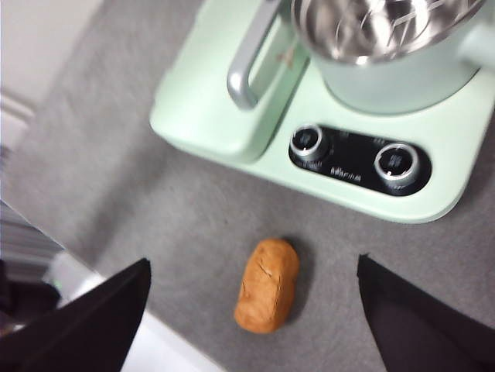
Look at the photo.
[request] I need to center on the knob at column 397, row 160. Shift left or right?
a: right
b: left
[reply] a
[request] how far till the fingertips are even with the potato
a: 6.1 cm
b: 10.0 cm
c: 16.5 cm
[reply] c
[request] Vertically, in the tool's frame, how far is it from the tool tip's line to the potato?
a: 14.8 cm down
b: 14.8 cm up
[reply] a
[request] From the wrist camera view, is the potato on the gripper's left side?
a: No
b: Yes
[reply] a
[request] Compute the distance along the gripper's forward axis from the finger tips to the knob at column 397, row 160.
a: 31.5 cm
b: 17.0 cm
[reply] b
